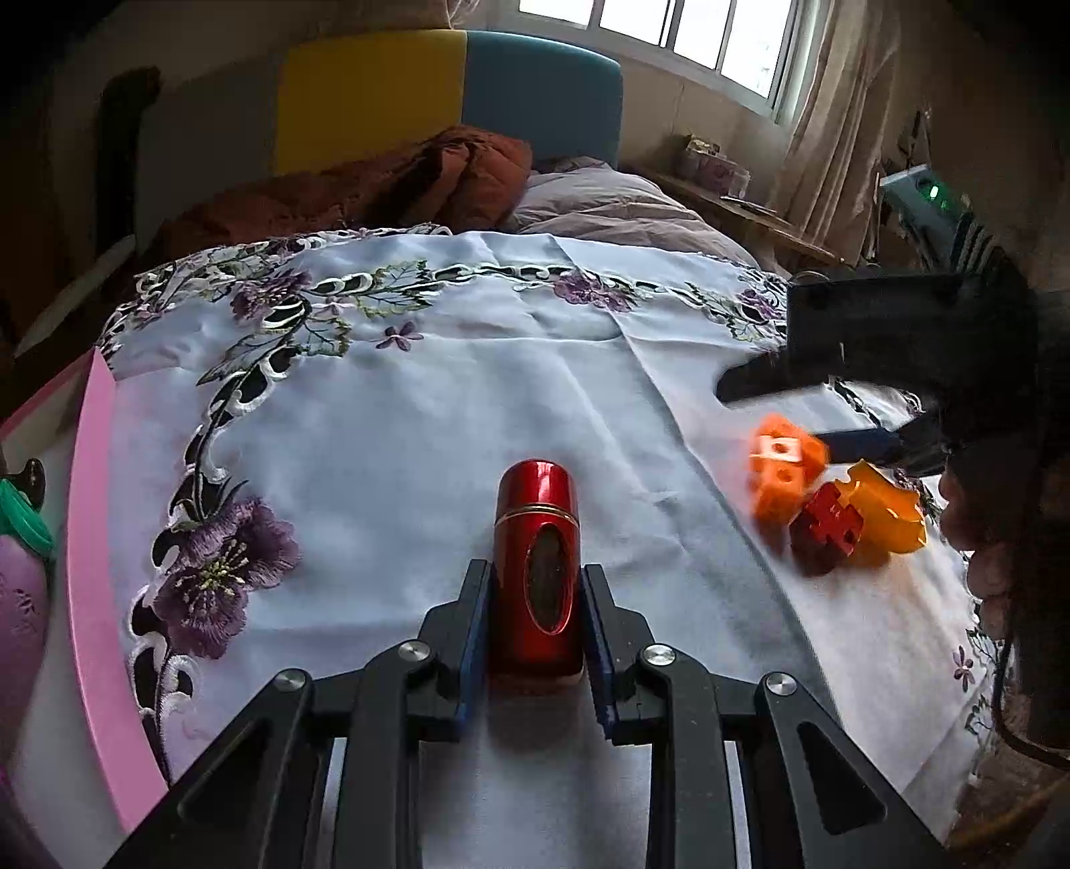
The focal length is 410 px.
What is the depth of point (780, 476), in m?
0.164
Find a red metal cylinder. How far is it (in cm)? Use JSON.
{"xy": [536, 523], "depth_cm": 11.7}
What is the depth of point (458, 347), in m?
0.208
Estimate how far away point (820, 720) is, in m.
0.051
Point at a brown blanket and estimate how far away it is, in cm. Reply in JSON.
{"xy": [462, 179], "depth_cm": 47.2}
